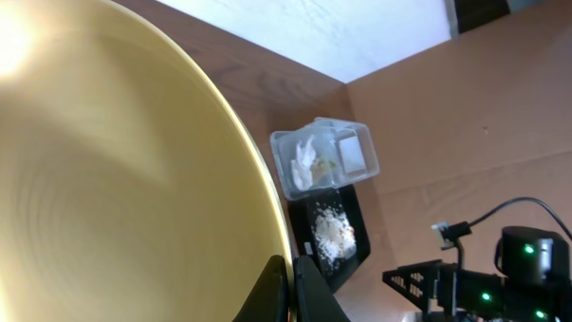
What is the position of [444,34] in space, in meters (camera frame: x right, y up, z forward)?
(0.461, 0.367, 0.891)

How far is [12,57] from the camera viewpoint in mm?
126

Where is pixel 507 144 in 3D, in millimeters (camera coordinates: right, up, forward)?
(625, 45, 863)

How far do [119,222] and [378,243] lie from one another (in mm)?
919

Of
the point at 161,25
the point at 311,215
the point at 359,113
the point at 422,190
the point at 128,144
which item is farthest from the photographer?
the point at 359,113

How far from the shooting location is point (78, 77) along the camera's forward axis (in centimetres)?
12.9

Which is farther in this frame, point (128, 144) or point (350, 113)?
point (350, 113)

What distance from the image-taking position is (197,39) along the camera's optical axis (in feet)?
1.669

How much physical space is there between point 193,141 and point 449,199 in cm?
100.1

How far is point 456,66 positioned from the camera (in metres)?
0.917

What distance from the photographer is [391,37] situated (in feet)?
2.670

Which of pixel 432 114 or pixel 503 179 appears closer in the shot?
pixel 503 179

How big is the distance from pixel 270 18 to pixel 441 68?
61.9 cm

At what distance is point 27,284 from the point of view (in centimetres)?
13.9

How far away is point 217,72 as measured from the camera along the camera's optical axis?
528 mm

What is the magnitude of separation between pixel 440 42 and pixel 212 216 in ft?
3.383

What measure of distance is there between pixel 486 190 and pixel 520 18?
0.481 metres

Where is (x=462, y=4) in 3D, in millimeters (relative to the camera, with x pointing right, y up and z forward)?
(491, 436, 851)

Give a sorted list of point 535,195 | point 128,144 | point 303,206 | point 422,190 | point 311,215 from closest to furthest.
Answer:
point 128,144 < point 303,206 < point 311,215 < point 535,195 < point 422,190

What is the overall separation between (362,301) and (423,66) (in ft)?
2.360

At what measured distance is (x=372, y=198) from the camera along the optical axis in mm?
1018

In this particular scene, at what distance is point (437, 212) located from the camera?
38.16 inches

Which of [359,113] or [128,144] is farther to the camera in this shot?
[359,113]
